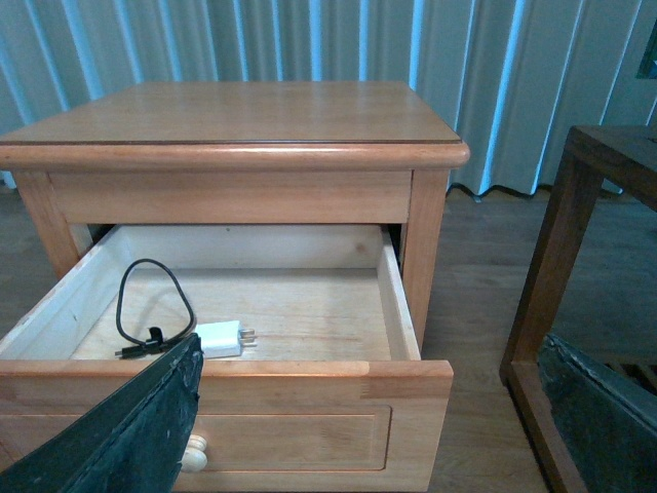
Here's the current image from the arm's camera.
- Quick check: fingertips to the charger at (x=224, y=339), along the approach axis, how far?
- 24.1 cm.
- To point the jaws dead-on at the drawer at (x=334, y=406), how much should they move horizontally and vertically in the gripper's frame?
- Shift 0.5 cm left and 16.7 cm down.
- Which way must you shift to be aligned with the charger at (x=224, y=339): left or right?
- Hmm, left.
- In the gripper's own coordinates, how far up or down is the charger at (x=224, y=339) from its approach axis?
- You'd move 21.8 cm down.
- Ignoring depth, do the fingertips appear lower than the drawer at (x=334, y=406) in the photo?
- No.
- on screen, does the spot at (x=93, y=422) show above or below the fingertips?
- In the picture, the spot at (x=93, y=422) is below the fingertips.
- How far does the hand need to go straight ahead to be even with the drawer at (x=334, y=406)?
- About 11.7 cm.
